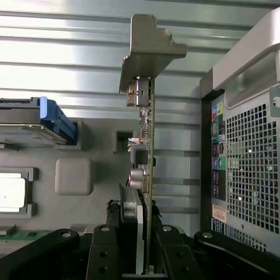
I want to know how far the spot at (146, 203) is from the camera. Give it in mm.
132 mm
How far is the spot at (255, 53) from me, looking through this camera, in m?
0.207 m
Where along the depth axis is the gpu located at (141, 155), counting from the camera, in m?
0.140 m
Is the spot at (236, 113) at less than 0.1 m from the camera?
no
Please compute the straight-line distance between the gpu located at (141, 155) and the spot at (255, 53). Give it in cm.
14.7 cm
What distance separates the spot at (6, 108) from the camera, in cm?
16.4 cm
